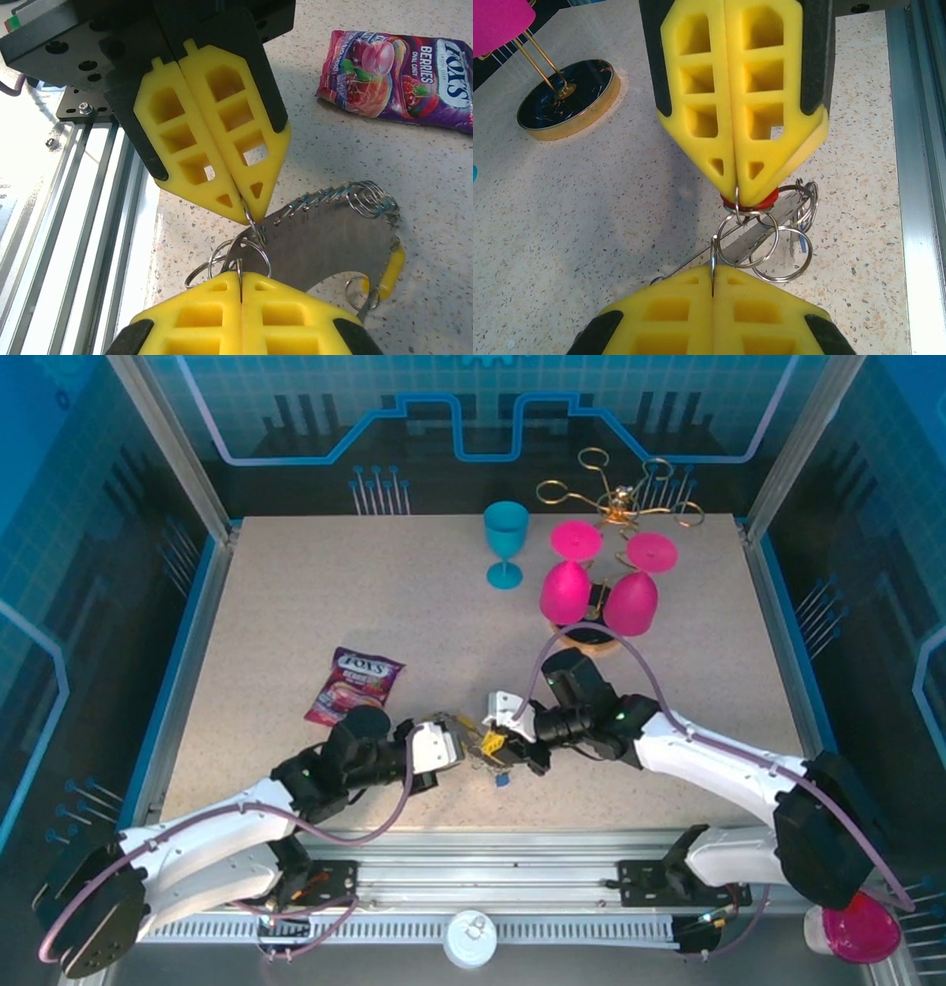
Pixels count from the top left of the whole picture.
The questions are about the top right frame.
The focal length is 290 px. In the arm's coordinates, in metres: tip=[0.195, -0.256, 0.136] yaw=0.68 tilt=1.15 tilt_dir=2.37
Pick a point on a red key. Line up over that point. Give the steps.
Red key: pixel (771, 199)
Spot straight below the gripper: (763, 343)
Error right in the image ≈ 0.022 m
Error up in the image ≈ 0.023 m
Image right, in the arm's axes = (cos(yaw), sin(yaw)) = (cos(0.68), sin(0.68)) = (0.778, 0.629)
Image up, in the arm's axes = (-sin(yaw), cos(yaw)) = (-0.629, 0.778)
Move = error right · image right + error up · image up = 0.022 · (0.778, 0.629) + 0.023 · (-0.629, 0.778) = (0.003, 0.032) m
New position = tip + move = (0.195, -0.256) + (0.003, 0.032) = (0.198, -0.224) m
Distance to move = √(0.003² + 0.032²) = 0.032 m
Lined up before the move (within 0.02 m)? 0.032 ≥ 0.02, so no
